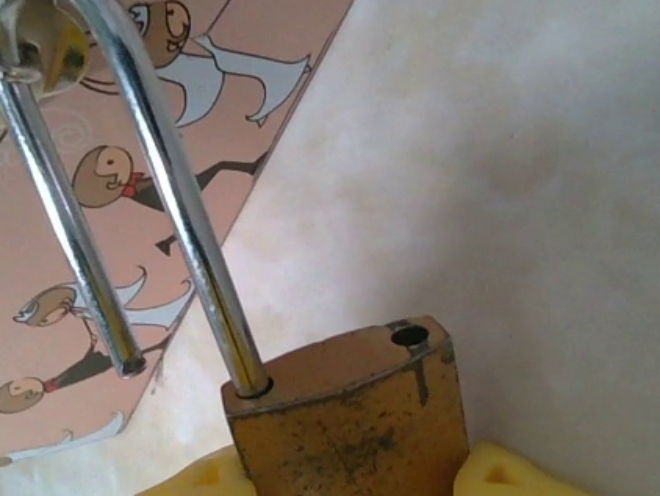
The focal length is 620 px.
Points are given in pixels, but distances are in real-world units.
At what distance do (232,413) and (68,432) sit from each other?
97 mm

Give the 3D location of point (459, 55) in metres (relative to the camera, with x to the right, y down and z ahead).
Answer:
(0.020, -0.029, 0.094)

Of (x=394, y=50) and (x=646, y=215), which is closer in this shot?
(x=646, y=215)

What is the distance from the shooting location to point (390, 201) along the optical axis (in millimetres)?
104

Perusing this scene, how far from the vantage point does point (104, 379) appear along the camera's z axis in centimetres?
14.8

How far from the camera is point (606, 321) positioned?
0.080m

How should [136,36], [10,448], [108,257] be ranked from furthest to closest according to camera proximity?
[10,448]
[108,257]
[136,36]

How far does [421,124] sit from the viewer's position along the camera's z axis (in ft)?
0.324

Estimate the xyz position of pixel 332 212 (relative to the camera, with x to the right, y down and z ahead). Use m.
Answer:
(0.000, -0.007, 0.113)

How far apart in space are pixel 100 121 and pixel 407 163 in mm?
50

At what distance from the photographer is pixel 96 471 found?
0.605 ft

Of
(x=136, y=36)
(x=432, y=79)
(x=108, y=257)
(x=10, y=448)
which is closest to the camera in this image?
(x=136, y=36)

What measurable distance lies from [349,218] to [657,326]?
53mm

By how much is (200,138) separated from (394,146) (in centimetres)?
3.5

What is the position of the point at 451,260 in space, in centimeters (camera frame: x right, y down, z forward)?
(1.9, 0.2, 9.6)

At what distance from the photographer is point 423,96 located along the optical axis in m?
0.098

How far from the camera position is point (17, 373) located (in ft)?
0.425

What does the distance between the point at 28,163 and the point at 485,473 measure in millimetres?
72

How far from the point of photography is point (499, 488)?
0.250 ft

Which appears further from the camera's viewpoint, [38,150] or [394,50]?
[394,50]

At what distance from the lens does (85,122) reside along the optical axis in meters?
0.097

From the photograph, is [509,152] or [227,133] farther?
[227,133]

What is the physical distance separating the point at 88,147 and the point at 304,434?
59 mm
